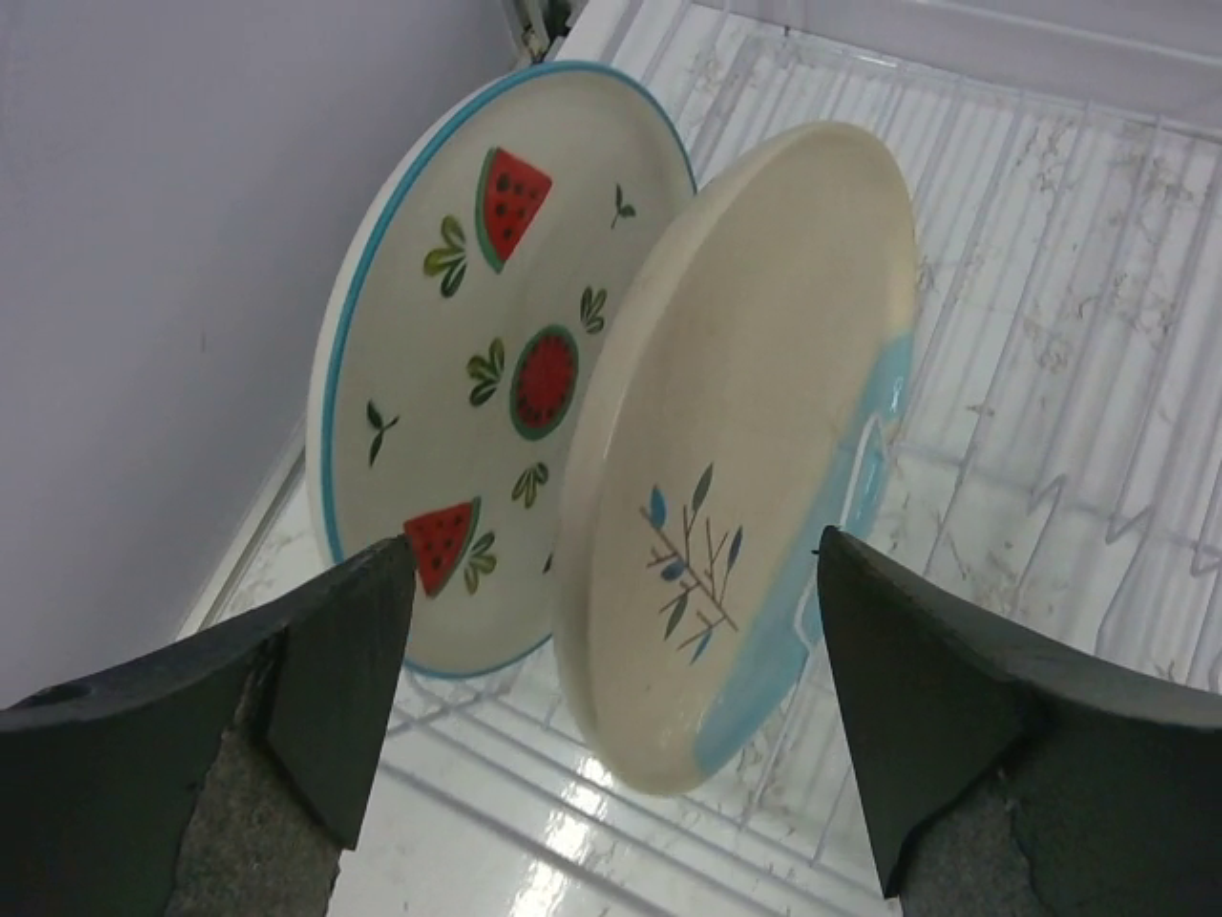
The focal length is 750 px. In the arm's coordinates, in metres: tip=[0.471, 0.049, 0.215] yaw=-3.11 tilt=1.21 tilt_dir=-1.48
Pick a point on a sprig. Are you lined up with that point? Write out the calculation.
Sprig: at (699, 581)
Spot straight below the gripper: (635, 582)
Offset right in the image: about 0.013 m
Offset up in the image: about 0.006 m
Image right, in the arm's axes = (cos(yaw), sin(yaw)) = (cos(-3.11), sin(-3.11)) = (-1.000, -0.032)
Image up, in the arm's axes = (-sin(yaw), cos(yaw)) = (0.032, -1.000)
Move = offset right * image right + offset up * image up = 0.013 * (-1.000, -0.032) + 0.006 * (0.032, -1.000) = (-0.013, -0.006) m
New position = tip + move = (0.471, 0.049) + (-0.013, -0.006) = (0.458, 0.043) m
Distance to move = sqrt((-0.013)^2 + (-0.006)^2) = 0.014 m
Lined up (within 0.02 m)? 0.014 < 0.02, so yes
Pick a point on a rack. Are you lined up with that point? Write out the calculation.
Rack: at (1070, 383)
Spot straight below the gripper: (635, 582)
Offset right in the image: about 0.178 m
Offset up in the image: about 0.110 m
Image right, in the arm's axes = (cos(yaw), sin(yaw)) = (cos(-3.11), sin(-3.11)) = (-1.000, -0.032)
Image up, in the arm's axes = (-sin(yaw), cos(yaw)) = (0.032, -1.000)
Move = offset right * image right + offset up * image up = 0.178 * (-1.000, -0.032) + 0.110 * (0.032, -1.000) = (-0.174, -0.116) m
New position = tip + move = (0.471, 0.049) + (-0.174, -0.116) = (0.297, -0.067) m
Distance to move = sqrt((-0.174)^2 + (-0.116)^2) = 0.209 m
Lined up (within 0.02 m)? 0.209 >= 0.02, so no
